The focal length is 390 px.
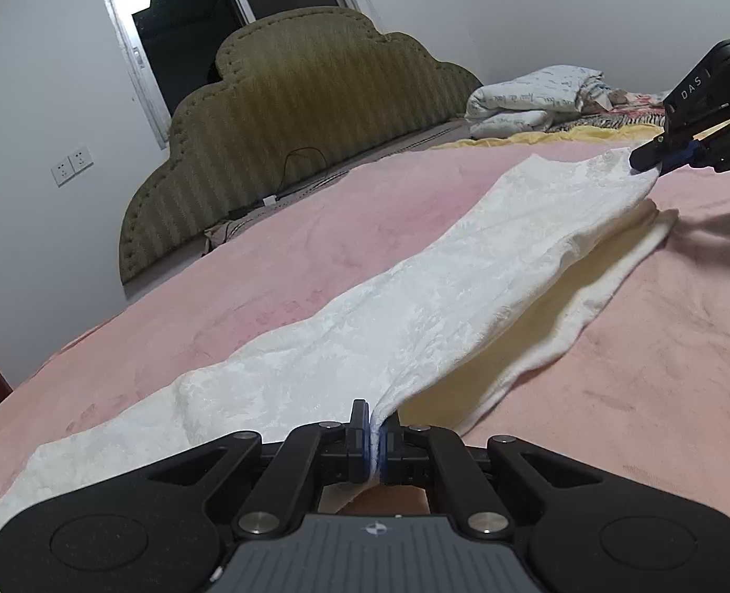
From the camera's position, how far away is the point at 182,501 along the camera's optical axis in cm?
6.2

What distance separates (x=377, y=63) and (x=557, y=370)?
189.9 cm

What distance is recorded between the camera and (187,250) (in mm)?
1434

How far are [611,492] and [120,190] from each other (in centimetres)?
163.6

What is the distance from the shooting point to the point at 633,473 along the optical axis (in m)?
0.103

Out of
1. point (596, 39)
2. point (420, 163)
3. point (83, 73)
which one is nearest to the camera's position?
point (420, 163)

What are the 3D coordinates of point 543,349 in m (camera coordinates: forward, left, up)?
(0.173, -0.085, -0.025)

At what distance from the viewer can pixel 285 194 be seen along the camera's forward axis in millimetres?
1469

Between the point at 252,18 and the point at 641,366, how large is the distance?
1.903m

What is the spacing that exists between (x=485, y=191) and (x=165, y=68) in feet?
5.137

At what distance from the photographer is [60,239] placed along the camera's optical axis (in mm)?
1174

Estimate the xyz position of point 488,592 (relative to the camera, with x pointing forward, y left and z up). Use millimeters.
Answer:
(43, -18, -43)

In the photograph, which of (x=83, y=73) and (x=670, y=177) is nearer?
(x=670, y=177)

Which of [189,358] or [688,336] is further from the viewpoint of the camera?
[189,358]

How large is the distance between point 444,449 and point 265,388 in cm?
14.2

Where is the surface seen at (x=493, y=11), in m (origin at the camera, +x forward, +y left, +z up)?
(1.657, -0.692, 1.599)

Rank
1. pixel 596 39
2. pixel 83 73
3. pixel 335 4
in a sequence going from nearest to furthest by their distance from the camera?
pixel 83 73 → pixel 596 39 → pixel 335 4

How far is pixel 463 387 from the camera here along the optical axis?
160 mm

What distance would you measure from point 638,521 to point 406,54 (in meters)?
2.124

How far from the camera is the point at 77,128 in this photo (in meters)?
1.126

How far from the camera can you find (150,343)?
43.6cm

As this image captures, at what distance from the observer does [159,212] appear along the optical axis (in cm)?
133.0

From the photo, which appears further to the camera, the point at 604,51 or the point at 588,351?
the point at 604,51
